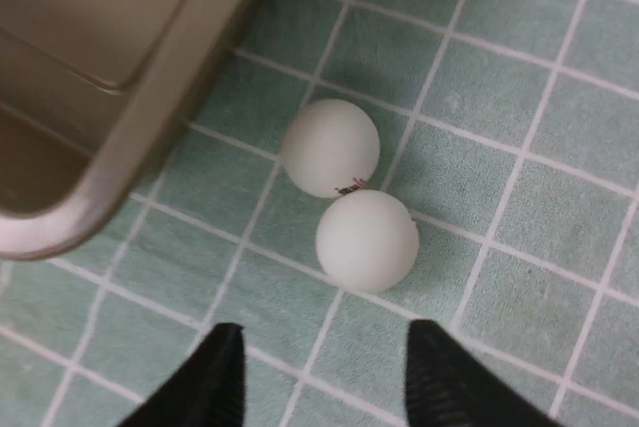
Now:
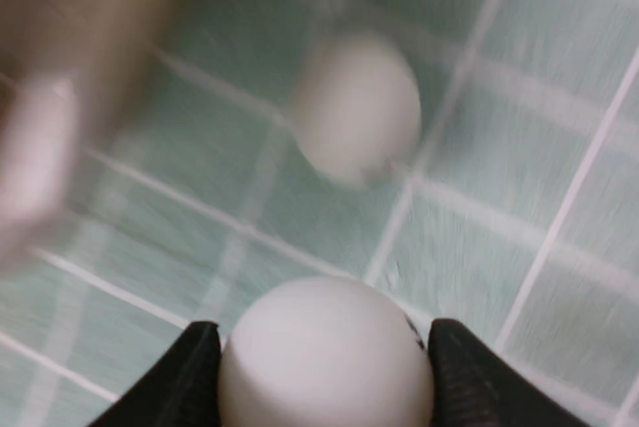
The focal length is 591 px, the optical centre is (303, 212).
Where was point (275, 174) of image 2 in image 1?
[268, 199]
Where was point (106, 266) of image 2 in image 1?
[133, 282]
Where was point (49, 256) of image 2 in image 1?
[87, 276]
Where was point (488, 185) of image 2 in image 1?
[437, 197]
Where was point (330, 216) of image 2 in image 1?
[314, 229]
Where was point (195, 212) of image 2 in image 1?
[205, 233]
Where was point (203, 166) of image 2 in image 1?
[211, 195]
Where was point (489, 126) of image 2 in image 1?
[433, 151]
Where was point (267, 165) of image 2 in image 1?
[262, 191]
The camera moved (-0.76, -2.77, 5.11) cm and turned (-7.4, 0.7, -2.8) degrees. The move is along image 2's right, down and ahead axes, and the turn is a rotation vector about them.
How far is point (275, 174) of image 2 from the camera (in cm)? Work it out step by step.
In image 1: (268, 199)
Lens distortion: small
Without the rotation = (268, 199) rotated by (7.4, -0.7, 2.8) degrees = (263, 120)
Parallax in y = 120 - 174 = -54 px
Pixels from centre = 120 - 212 = -92 px
Depth = (focal length * move down - pixels from centre * move ahead) / parallax = (591 * (-2.77) - (-92) * 5.11) / (-54) = (-1637.07 - (-470.12)) / (-54) = -1166.95 / (-54) = 21.6 cm
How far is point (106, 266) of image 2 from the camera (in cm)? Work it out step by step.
In image 1: (133, 282)
Lens distortion: small
Without the rotation = (133, 282) rotated by (7.4, -0.7, 2.8) degrees = (125, 197)
Parallax in y = 197 - 266 = -69 px
Pixels from centre = 197 - 212 = -15 px
Depth = (focal length * move down - pixels from centre * move ahead) / parallax = (591 * (-2.77) - (-15) * 5.11) / (-69) = (-1637.07 - (-76.65)) / (-69) = -1560.42 / (-69) = 22.6 cm
